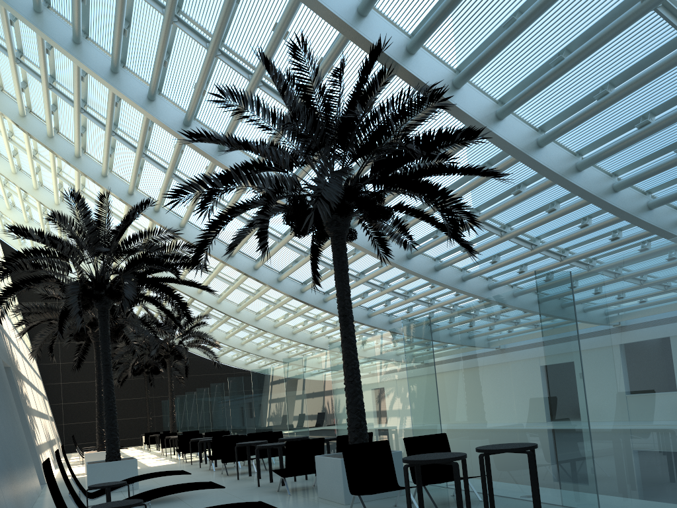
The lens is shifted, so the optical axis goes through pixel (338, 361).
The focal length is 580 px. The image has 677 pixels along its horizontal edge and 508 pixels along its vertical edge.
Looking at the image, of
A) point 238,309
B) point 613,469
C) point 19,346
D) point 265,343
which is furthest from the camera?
point 265,343

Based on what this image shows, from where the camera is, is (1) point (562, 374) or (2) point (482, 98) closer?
(1) point (562, 374)

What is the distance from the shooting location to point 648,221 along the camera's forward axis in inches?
446

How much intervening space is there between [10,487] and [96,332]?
998cm

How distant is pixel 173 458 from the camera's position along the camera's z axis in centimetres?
2119

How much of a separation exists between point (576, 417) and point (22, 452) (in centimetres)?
1101

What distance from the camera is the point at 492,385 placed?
7702mm

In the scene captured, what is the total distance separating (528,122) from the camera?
1037cm

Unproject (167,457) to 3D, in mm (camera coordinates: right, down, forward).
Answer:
(-6605, 3712, 22278)

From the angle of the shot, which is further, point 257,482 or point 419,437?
point 257,482

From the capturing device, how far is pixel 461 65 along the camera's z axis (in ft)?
31.9

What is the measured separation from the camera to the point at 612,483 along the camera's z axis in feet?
19.8

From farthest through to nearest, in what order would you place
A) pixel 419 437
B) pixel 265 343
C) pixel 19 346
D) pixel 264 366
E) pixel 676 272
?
pixel 264 366
pixel 265 343
pixel 19 346
pixel 419 437
pixel 676 272

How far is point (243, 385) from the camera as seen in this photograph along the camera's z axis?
758 inches

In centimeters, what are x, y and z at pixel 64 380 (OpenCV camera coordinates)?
(-1654, 113, 3478)

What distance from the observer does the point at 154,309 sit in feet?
102

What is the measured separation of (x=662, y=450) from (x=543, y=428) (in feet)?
5.02

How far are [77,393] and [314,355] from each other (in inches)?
1045

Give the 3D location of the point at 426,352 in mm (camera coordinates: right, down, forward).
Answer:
(1351, -140, 8889)

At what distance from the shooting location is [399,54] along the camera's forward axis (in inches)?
365

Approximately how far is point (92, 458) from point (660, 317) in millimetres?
16358

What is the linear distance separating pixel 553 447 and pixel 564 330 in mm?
1435

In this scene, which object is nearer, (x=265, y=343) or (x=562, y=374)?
(x=562, y=374)
